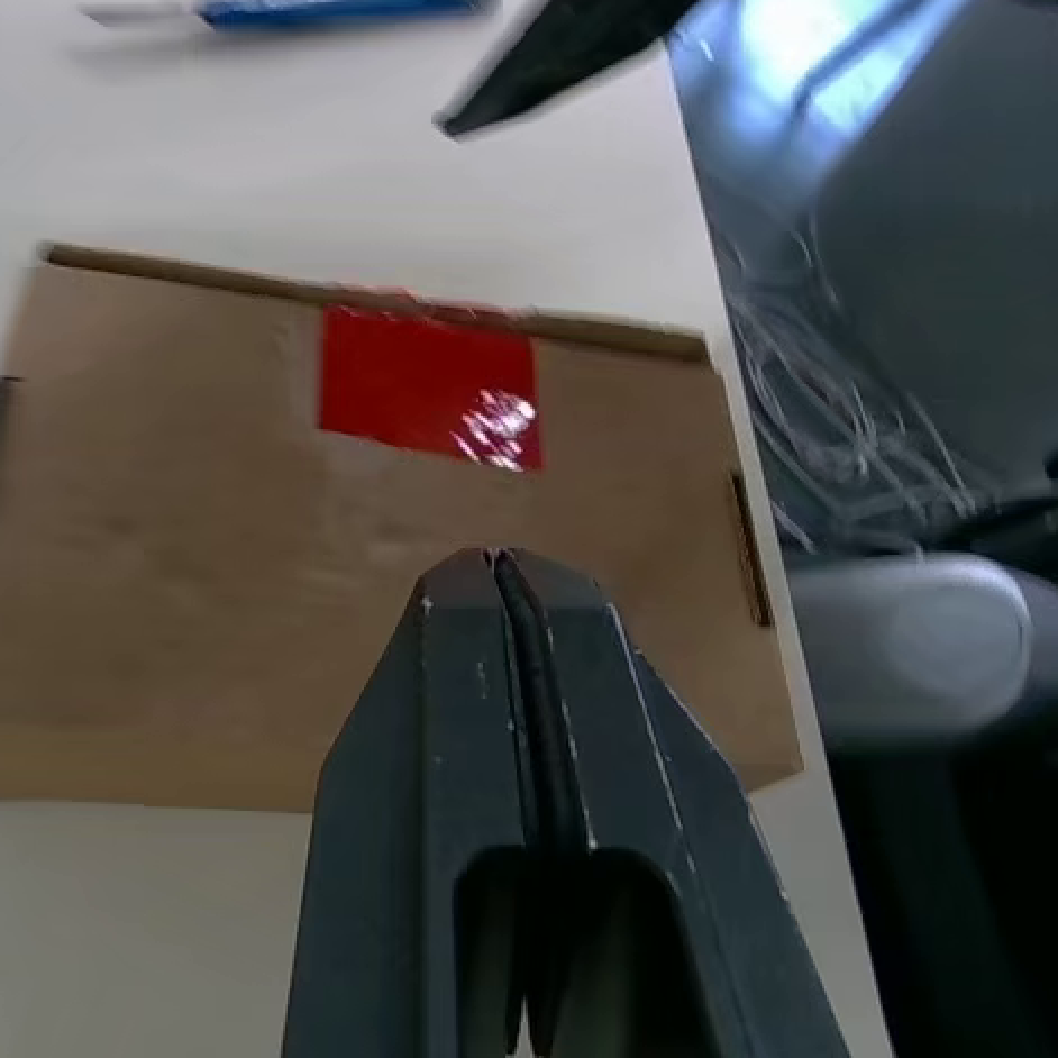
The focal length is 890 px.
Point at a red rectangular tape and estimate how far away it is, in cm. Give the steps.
Position in the image: (382, 382)
Edges: (322, 369), (536, 405)
Size in the image = sqrt((536 - 322)^2 + (405 - 369)^2) = 217 px
True size: about 4.0 cm
Depth = focal length * true size / size in the image = 890 * 4.0 / 217 = 16.4 cm
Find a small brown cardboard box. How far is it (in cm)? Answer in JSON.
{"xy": [185, 564], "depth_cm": 13.4}
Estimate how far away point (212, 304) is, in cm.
15.9
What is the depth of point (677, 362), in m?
0.176
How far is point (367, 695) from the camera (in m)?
0.070
